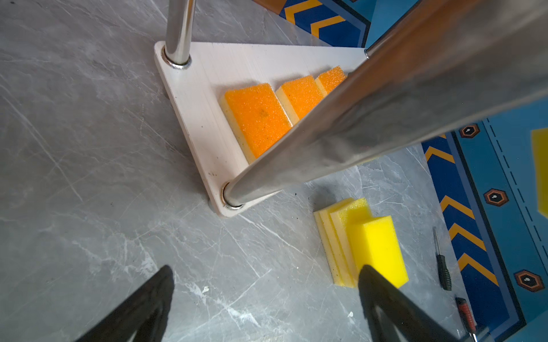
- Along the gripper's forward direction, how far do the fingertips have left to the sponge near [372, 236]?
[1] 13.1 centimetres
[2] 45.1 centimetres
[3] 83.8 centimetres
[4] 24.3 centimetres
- 1
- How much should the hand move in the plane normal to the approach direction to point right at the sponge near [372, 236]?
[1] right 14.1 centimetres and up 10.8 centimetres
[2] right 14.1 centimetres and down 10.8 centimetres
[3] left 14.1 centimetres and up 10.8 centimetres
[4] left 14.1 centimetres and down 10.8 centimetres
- 2
